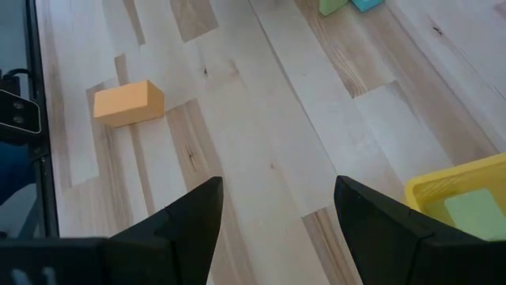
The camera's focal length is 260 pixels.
how far left right up down to get on the green block at 478,218
Roughly is fine.
For a straight-on approach to the green block at 478,218, shift the end effector 13 centimeters right and 5 centimeters down.
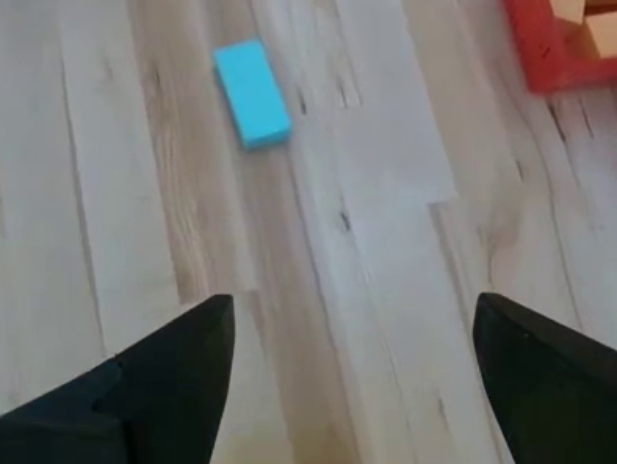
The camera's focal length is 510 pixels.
how far left right up down to get on the light blue bar block at 256,99
Roughly is fine.
For a straight-on approach to the light blue bar block at 256,99, shift the end effector 4 centimeters left and 2 centimeters up.
